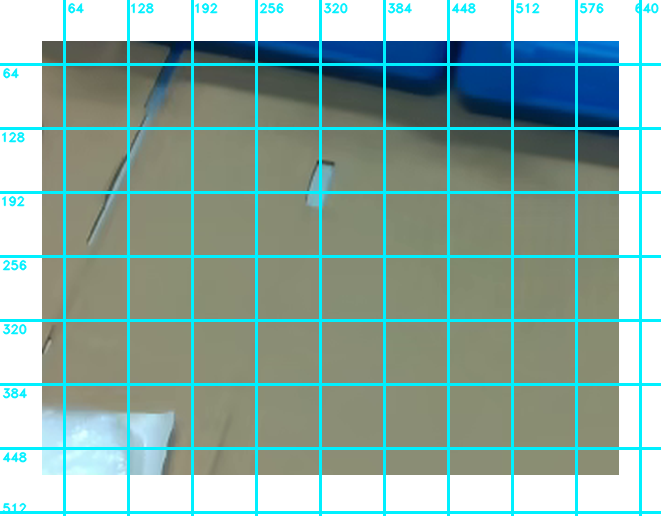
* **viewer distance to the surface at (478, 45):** 19 inches
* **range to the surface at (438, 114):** 21 inches
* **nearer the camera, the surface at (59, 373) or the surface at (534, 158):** the surface at (59, 373)
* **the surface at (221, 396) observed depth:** 17 inches
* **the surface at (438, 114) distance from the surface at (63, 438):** 9 inches
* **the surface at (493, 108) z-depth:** 21 inches
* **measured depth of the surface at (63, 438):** 15 inches
